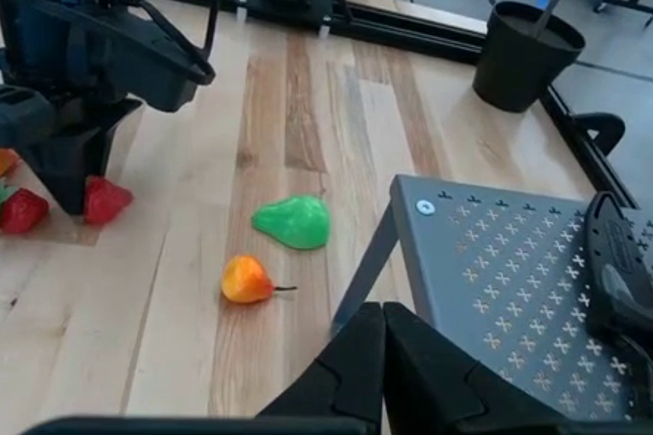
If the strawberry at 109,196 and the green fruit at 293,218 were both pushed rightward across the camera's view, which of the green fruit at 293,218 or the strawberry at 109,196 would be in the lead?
the green fruit
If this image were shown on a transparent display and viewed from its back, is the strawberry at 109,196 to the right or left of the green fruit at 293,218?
right
